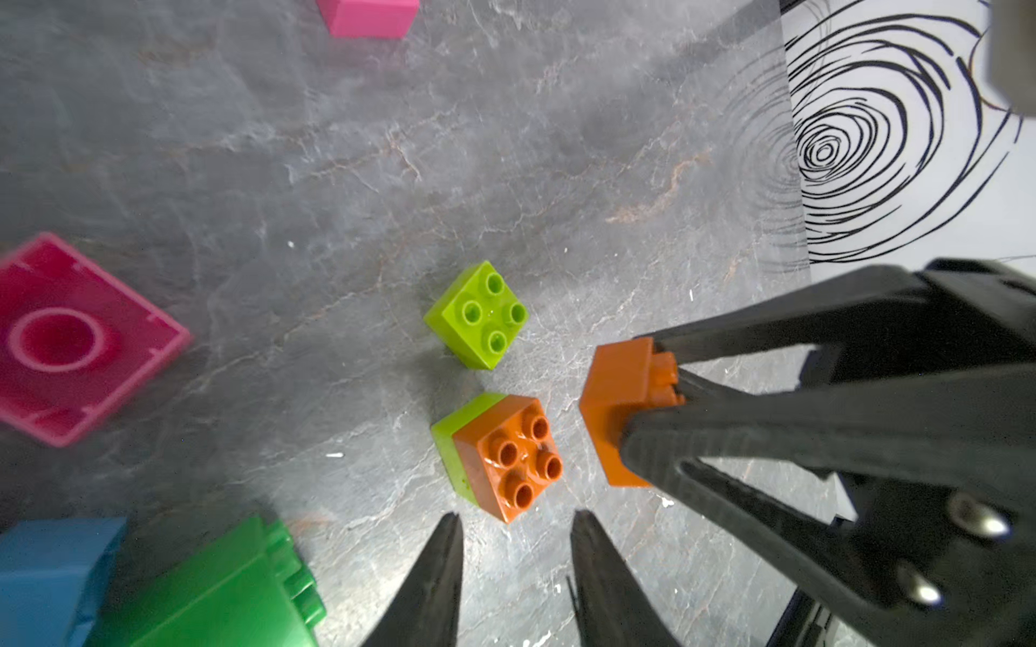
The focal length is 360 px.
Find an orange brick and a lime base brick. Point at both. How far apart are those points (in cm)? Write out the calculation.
Orange brick: pixel (505, 443), depth: about 12.6 cm
Lime base brick: pixel (480, 405), depth: about 15.3 cm
Gap across the image: about 1.3 cm
Depth gap = 15.3 - 12.6 = 2.7 cm
Straight-line distance = sqrt(gap across the image^2 + depth gap^2) = sqrt(1.3^2 + 2.7^2) = 3.0 cm
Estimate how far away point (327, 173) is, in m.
0.136
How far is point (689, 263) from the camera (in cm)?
30.0
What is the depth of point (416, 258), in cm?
15.5
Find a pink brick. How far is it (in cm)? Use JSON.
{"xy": [354, 25], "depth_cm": 13.8}
